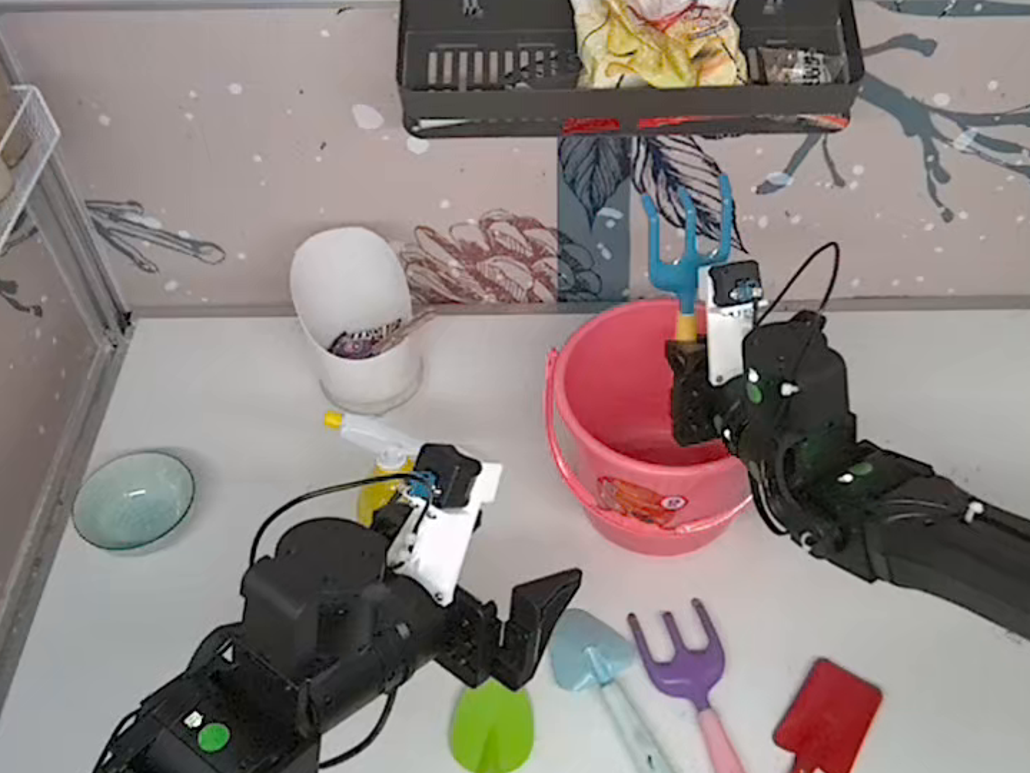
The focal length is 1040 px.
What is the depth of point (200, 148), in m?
1.111
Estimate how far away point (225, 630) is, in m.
0.560
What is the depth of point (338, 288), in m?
1.079
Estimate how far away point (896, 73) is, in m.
1.076
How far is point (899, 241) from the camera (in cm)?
124.1
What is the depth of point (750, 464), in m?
0.749
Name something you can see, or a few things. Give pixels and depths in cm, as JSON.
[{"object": "purple fork pink handle", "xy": [695, 672], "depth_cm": 93.3}, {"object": "red spade wooden handle", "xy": [827, 712], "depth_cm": 91.3}, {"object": "white paper cup", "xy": [346, 279], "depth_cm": 108.1}]
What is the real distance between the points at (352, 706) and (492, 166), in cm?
71.3
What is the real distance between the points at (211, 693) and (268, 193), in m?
0.736
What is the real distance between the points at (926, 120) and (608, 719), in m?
0.714
